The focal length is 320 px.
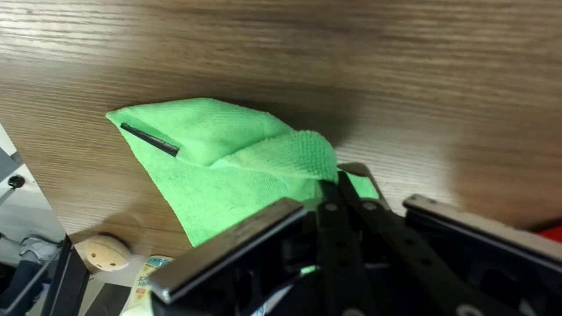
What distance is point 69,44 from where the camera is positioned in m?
0.235

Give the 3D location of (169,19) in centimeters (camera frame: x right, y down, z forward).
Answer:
(-7.3, -9.2, 21.3)

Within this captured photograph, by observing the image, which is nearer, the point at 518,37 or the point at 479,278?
the point at 479,278

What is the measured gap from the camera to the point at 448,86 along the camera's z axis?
20.8 centimetres

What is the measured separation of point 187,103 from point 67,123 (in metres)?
0.128

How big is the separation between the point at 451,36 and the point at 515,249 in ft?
0.463

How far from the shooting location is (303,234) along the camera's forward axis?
4.61 inches

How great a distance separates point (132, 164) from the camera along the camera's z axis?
30.3 cm

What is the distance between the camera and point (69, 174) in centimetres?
32.4

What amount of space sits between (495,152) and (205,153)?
21.1 cm

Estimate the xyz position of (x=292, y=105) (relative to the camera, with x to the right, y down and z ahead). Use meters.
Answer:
(0.009, -0.039, 0.236)

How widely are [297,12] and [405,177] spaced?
151 millimetres

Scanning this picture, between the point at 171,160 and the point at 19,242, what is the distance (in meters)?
2.707

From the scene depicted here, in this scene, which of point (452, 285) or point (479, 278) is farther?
point (479, 278)

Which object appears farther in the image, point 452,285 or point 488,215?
point 488,215

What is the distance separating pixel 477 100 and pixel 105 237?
39.1cm

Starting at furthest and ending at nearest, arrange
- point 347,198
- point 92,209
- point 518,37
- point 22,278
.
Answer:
point 22,278 → point 92,209 → point 518,37 → point 347,198

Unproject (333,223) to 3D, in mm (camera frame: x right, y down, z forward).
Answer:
(18, 22, 111)

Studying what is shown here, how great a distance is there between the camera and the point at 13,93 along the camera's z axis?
27.0 centimetres

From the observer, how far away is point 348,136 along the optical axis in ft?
0.801

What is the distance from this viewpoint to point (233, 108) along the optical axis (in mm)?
230

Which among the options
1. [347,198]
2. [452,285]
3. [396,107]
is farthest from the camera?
[396,107]

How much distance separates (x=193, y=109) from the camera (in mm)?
233
